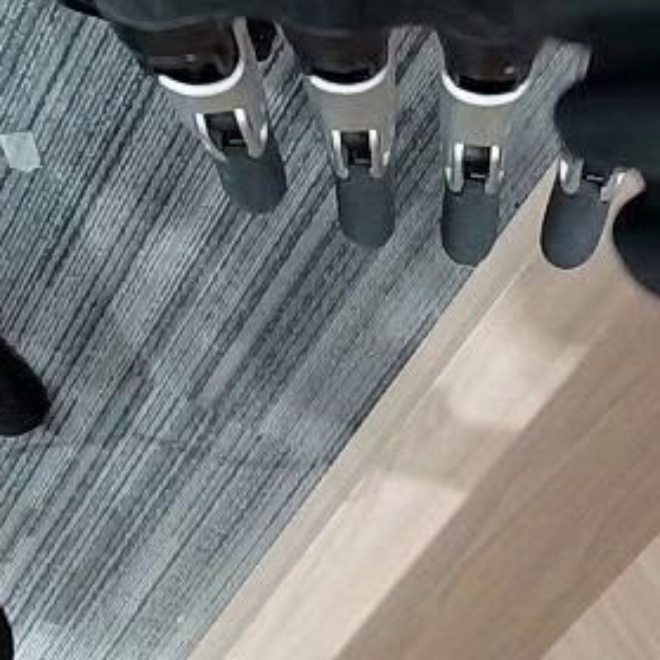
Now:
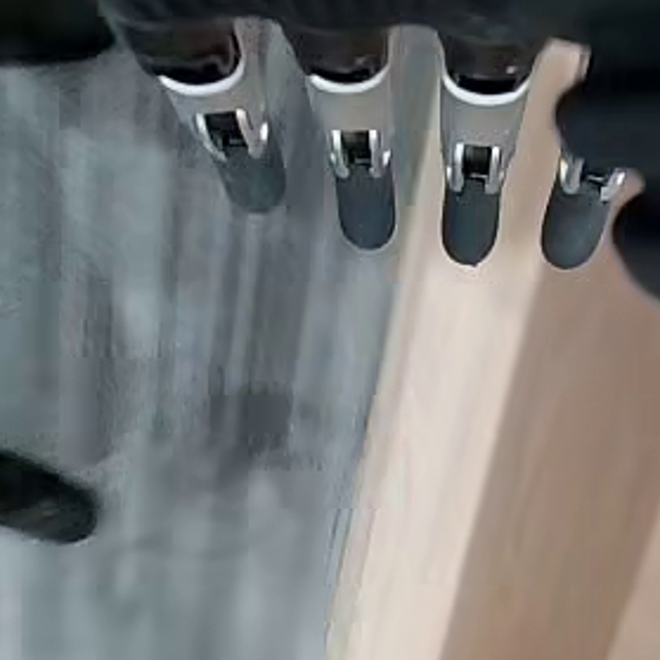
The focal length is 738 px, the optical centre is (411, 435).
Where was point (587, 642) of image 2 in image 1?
out of view
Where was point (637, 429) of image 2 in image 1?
[590, 549]
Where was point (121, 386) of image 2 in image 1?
[125, 304]
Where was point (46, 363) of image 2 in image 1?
[59, 248]
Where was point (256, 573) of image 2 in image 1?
[171, 536]
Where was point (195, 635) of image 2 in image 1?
[80, 572]
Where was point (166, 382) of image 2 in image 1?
[173, 318]
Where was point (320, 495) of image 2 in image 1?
[269, 487]
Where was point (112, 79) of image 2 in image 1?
hidden
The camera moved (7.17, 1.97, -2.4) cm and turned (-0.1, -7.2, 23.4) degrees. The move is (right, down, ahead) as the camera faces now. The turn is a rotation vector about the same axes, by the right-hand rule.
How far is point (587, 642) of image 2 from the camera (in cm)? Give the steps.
Same point in image 1: out of view, so can't triangulate
Depth by eye: about 82.7 cm
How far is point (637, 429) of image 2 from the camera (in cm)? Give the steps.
Same point in image 1: (590, 549)
Lens distortion: small
Without the rotation = (590, 549) rotated by (0.1, 7.2, -23.4) degrees = (722, 449)
Shift in x = 722 - 637 = 85 px
Pixels from centre = 722 - 411 = 311 px
Depth = (focal length * move right - pixels from centre * move ahead) / shift = (738 * 7.17 - 311 * (-2.4)) / 85 = (5291.46 - (-746.4)) / 85 = 6037.86 / 85 = 71.0 cm
